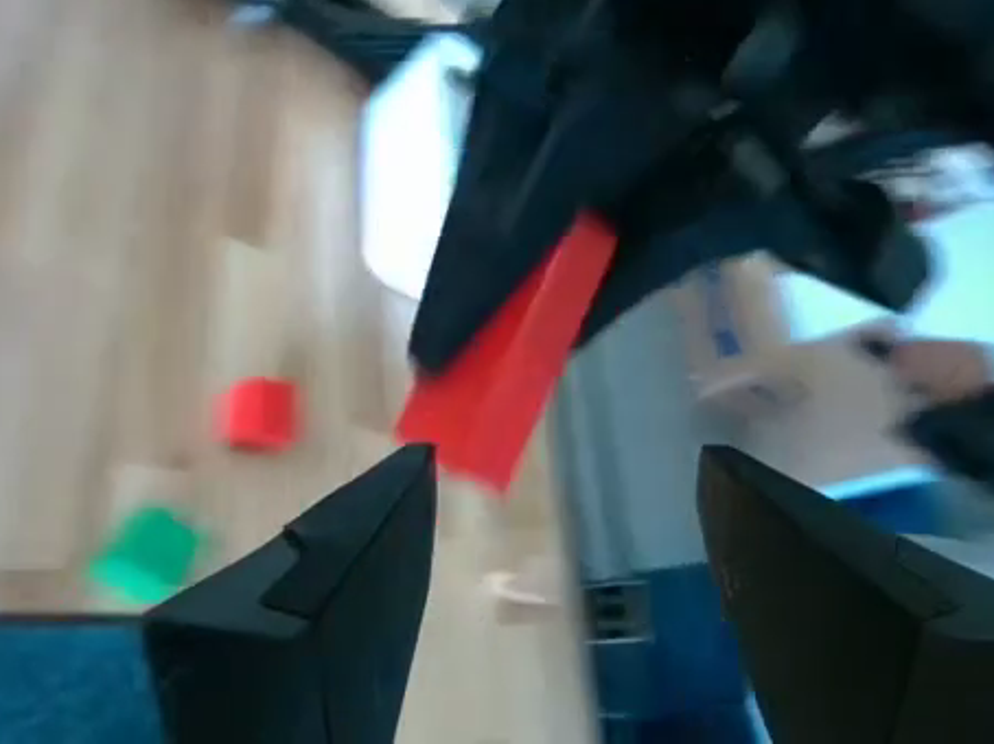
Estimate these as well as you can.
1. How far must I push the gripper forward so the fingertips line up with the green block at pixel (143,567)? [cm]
That'd be 15.0 centimetres.
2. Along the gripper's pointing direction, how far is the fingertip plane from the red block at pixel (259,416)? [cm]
Still 23.5 centimetres.
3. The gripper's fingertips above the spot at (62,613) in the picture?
Yes.
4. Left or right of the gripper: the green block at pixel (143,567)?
My answer: left.
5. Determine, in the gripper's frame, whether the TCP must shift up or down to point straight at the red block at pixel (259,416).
It's down.
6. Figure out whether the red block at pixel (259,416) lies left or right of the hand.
Left.
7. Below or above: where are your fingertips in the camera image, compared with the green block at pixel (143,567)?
The fingertips appear above the green block at pixel (143,567) in the camera image.
